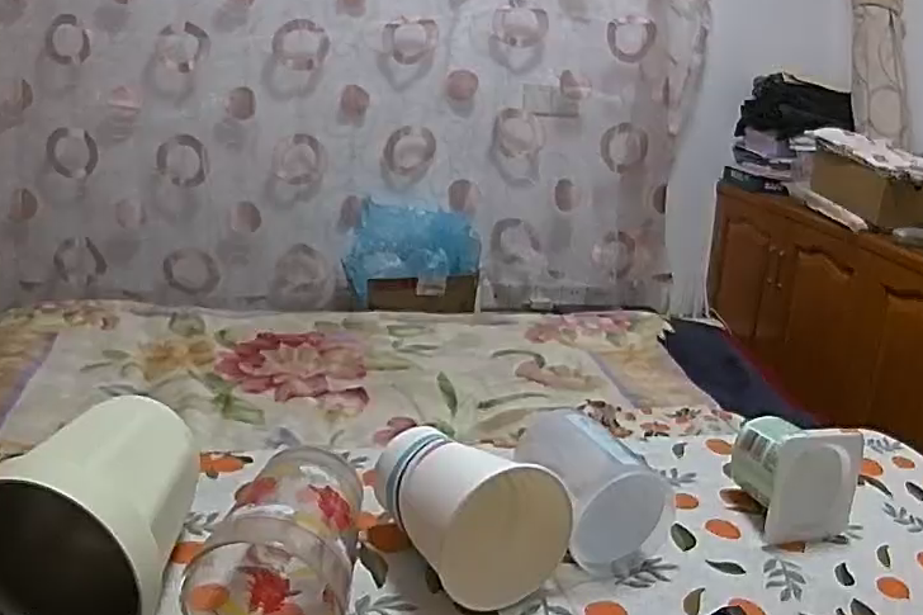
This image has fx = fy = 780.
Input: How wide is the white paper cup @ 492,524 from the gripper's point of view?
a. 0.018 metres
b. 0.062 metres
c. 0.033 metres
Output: b.
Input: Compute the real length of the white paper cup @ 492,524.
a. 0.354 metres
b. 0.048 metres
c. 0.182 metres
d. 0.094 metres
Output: d.
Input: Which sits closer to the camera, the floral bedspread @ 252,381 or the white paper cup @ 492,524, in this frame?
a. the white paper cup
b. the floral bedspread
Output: a.
